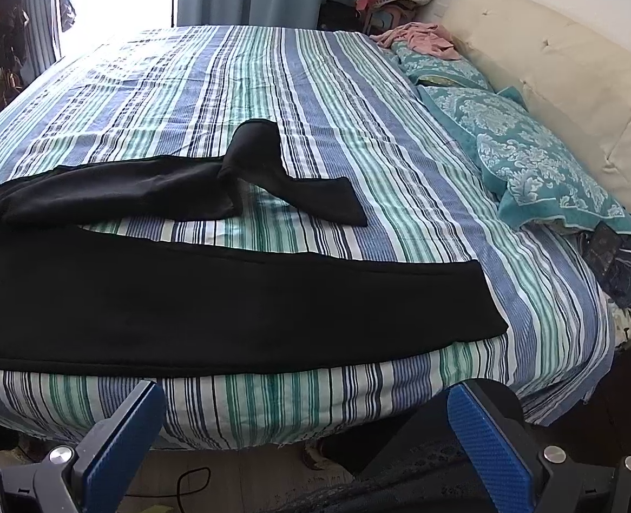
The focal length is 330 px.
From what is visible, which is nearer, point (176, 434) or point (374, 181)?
point (176, 434)

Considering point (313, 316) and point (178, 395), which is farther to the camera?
point (313, 316)

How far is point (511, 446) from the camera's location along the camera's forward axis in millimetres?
69

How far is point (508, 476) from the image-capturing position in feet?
0.21

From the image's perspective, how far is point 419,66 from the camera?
3.520 feet

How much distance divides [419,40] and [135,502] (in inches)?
72.34

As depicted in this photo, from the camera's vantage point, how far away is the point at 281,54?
1068 millimetres

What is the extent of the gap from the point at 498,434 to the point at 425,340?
299mm

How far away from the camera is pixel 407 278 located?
1.365 ft

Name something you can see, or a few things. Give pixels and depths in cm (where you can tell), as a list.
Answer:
- cuff (327, 199): 49.5 cm
- cream headboard (614, 110)
- striped bed (214, 77): 82.5 cm

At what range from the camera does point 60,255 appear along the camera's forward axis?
33.3 cm

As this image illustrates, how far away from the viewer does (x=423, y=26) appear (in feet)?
4.04

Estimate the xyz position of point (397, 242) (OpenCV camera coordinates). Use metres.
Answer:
(0.119, -0.022, 0.473)

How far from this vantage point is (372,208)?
1.723 feet

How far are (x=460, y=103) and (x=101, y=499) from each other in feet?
3.33

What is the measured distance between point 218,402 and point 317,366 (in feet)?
0.35

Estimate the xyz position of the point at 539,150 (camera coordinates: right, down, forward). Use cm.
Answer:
(52.0, -25.8, 62.0)
